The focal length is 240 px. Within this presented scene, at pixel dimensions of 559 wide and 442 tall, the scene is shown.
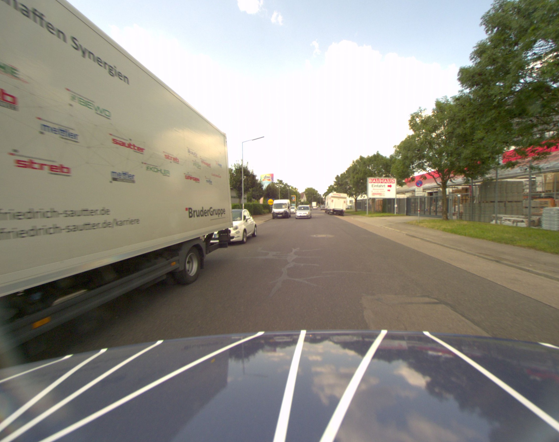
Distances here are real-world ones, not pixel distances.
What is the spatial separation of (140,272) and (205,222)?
195cm

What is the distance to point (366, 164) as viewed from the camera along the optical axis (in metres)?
35.5

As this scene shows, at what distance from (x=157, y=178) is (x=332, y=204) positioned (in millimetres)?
35938

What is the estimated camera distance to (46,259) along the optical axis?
2.37 meters

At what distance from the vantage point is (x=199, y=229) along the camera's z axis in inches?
209

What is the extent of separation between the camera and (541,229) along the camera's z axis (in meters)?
11.8

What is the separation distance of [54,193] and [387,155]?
4023 centimetres

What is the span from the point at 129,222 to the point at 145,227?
0.98 ft

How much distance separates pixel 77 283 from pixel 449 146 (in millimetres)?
19977

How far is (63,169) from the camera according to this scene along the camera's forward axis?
99.9 inches

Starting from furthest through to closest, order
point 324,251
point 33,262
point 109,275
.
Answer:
point 324,251 > point 109,275 > point 33,262

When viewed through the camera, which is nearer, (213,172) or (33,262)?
(33,262)

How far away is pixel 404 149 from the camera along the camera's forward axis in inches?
640

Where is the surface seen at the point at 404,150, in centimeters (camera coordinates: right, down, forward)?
(915, -513, 1623)

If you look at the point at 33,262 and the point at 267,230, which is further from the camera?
the point at 267,230

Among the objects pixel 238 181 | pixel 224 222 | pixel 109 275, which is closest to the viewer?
pixel 109 275

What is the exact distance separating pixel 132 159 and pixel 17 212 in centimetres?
150

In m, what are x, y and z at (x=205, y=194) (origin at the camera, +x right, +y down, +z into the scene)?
(-1.65, -0.60, 5.64)

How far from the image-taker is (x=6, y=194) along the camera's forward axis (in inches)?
82.8

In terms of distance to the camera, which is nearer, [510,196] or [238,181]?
[510,196]

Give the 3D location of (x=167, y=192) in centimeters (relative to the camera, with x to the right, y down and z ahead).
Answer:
(-185, -48, 420)

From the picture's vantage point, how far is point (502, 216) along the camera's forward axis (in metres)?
15.2

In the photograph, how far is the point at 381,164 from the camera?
33.1m
